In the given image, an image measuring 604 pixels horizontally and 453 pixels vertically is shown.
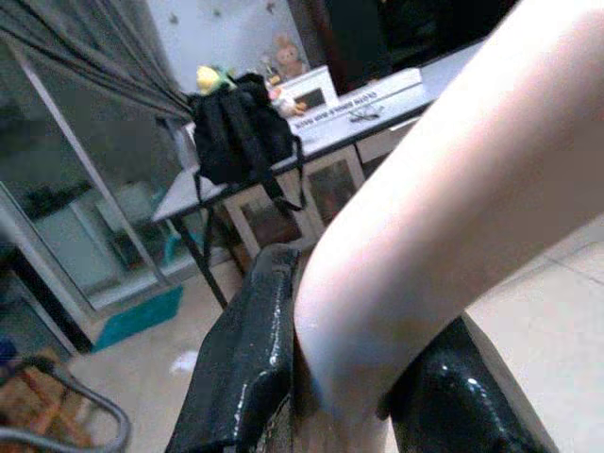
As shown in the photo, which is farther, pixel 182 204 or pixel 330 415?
pixel 182 204

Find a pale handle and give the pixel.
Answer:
(444, 226)

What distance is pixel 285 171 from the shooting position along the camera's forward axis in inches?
43.47

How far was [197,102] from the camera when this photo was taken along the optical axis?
1.01m

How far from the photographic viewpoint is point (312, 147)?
1151mm

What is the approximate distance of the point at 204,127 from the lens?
41.46 inches

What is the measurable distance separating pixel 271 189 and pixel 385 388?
977mm

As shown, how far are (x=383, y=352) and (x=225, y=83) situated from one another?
1.02m

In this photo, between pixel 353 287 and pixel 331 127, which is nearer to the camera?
pixel 353 287

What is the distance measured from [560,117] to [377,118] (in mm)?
1149

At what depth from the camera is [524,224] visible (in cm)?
6.6

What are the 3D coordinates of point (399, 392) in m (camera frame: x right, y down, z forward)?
(0.017, 0.029, 0.065)

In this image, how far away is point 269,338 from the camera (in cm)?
5.6

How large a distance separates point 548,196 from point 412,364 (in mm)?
36

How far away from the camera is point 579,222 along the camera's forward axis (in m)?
0.07

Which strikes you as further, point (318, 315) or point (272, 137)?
point (272, 137)

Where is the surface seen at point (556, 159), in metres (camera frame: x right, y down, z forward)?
(0.041, -0.010, 0.061)

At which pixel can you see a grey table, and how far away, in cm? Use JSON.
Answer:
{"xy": [319, 138], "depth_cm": 121.6}

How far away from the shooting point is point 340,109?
4.492 feet
